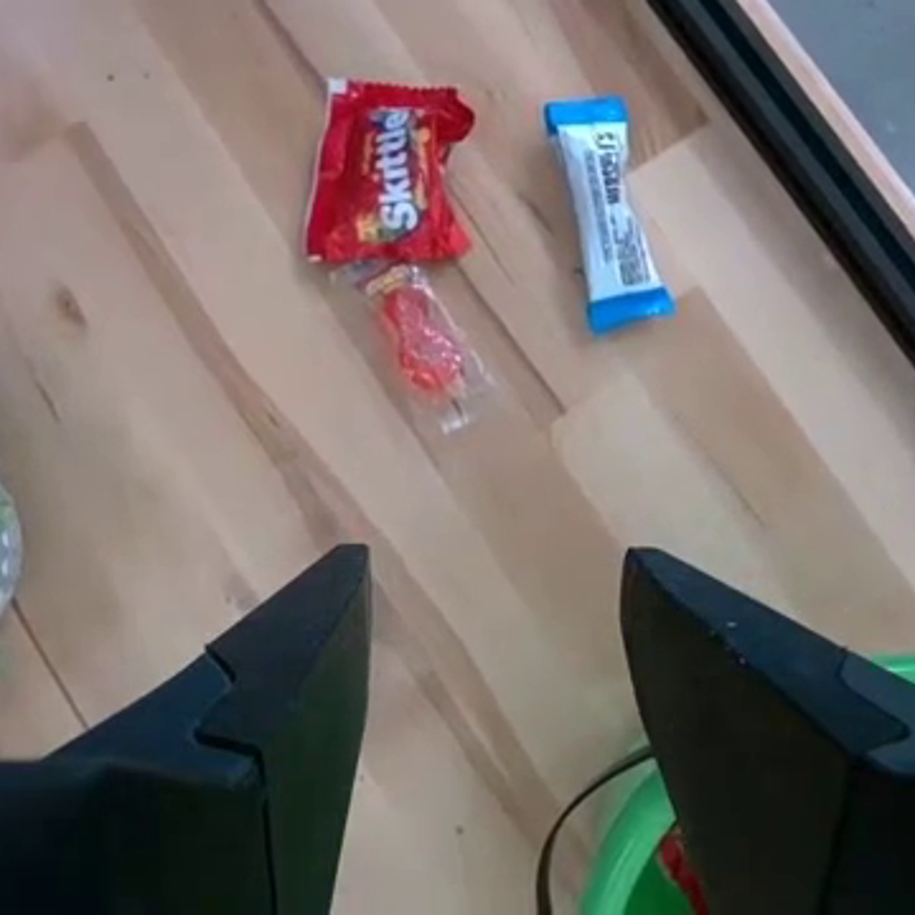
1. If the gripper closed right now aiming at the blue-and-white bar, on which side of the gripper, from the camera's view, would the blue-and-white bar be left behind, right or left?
right
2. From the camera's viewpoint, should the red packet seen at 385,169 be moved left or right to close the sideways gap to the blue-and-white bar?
right
